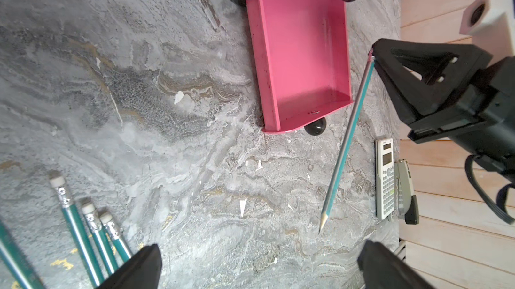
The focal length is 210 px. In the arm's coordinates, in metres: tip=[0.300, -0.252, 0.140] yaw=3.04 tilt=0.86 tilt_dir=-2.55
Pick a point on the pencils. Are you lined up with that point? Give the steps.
Pencils: pixel (79, 232)
Spot straight below the gripper: (167, 195)
Error right in the image ~ -0.059 m
Error up in the image ~ -0.014 m
Image right, in the arm's axes = (cos(yaw), sin(yaw)) = (cos(3.04), sin(3.04)) = (-0.995, 0.101)
Image up, in the arm's axes = (-sin(yaw), cos(yaw)) = (-0.101, -0.995)
Move = error right * image right + error up * image up = -0.059 * (-0.995, 0.101) + (-0.014) * (-0.101, -0.995) = (0.060, 0.008) m
New position = tip + move = (0.300, -0.252) + (0.060, 0.008) = (0.360, -0.244) m
Distance to move = sqrt(0.060**2 + 0.008**2) = 0.061 m
Lined up (within 0.02 m)? 0.061 >= 0.02, so no
